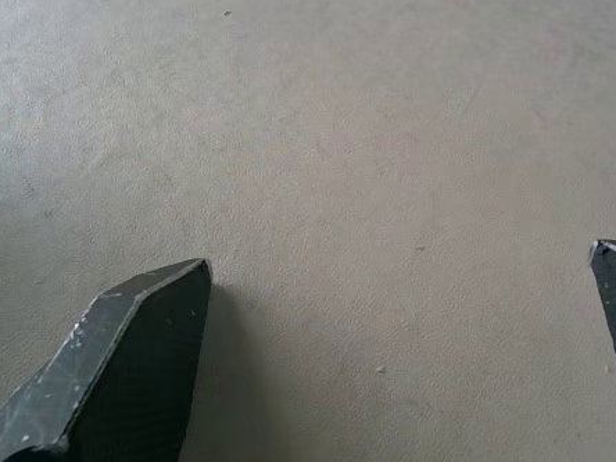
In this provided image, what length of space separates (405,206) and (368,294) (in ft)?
0.080

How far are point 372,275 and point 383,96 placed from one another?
0.175 feet

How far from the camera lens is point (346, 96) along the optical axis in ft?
0.453

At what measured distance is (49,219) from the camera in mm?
112

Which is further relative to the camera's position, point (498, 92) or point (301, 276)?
point (498, 92)

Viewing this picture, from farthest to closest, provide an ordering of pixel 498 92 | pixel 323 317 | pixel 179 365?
pixel 498 92, pixel 323 317, pixel 179 365

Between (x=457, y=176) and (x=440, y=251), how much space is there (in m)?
0.023

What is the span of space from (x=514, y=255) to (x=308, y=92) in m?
0.064

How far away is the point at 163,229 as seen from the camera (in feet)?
0.370

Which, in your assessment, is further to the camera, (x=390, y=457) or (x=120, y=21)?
(x=120, y=21)

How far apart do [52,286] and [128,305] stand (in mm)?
39

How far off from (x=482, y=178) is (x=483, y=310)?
3.6cm

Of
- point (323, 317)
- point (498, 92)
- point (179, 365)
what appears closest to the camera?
point (179, 365)

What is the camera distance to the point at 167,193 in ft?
0.386

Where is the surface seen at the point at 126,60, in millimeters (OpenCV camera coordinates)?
(-44, -42, 138)

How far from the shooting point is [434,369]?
98mm

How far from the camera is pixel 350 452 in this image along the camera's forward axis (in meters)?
0.089

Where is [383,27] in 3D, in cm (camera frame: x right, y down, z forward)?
(2.2, -5.8, 15.6)

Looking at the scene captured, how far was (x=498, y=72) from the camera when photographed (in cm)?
15.0

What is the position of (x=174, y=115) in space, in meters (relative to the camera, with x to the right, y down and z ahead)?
(-0.030, -0.026, 0.129)

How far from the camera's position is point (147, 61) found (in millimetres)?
139

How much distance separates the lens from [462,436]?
9.1cm

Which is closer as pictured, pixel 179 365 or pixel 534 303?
pixel 179 365
